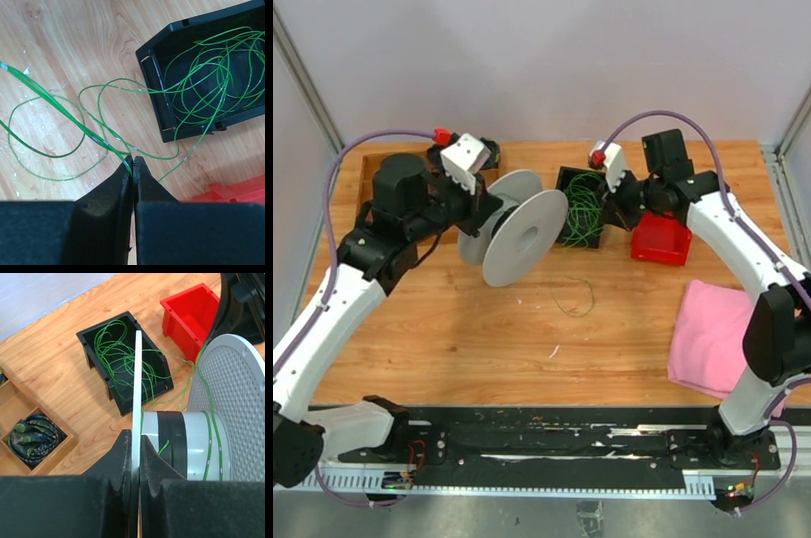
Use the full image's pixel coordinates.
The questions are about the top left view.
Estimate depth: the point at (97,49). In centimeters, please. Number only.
32.7
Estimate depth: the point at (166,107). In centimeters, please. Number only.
28.1
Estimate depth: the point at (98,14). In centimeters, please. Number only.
32.8
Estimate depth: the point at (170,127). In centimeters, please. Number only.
28.2
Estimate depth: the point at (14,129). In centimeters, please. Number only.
33.2
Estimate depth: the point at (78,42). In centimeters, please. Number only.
32.9
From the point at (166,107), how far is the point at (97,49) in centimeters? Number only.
13.0
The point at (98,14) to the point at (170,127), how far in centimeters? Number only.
18.8
